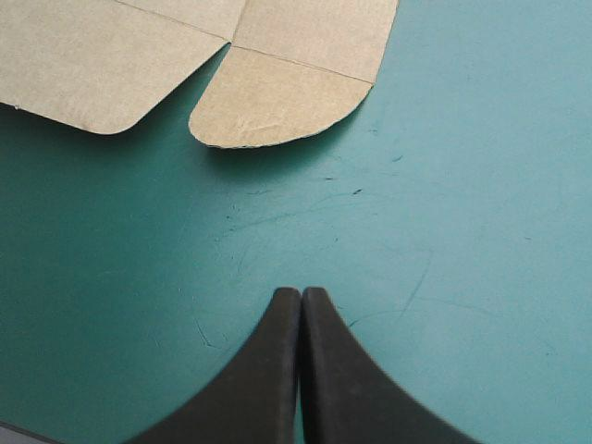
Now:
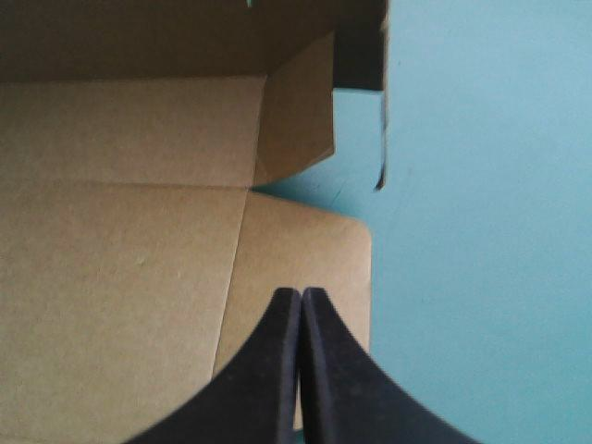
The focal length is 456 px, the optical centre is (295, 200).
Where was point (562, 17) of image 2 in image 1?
out of view
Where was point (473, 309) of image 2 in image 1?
[526, 89]
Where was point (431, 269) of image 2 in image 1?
[478, 45]
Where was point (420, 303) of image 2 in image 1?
[461, 86]
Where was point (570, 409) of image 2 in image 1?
out of view
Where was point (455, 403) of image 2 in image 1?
[496, 192]
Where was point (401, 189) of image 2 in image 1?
out of view
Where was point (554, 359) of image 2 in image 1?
out of view
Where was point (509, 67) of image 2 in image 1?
out of view
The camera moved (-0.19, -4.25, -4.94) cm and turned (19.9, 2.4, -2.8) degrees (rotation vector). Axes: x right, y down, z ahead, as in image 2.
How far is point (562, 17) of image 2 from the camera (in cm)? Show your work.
In image 1: out of view, so can't triangulate
Estimated depth ≈ 56.5 cm
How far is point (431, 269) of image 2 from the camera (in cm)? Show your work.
In image 1: (478, 45)
Lens distortion: small
Without the rotation = (478, 45) rotated by (-19.9, -2.4, 2.8) degrees = (451, 218)
Shift in y = 218 − 269 = -51 px
Pixels from centre = 218 − 200 = 18 px
Depth = (focal length × move down − pixels from centre × move ahead) / shift = (456 × (-4.25) − 18 × (-4.94)) / (-51) = (-1938 − (-88.92)) / (-51) = -1849.08 / (-51) = 36.3 cm
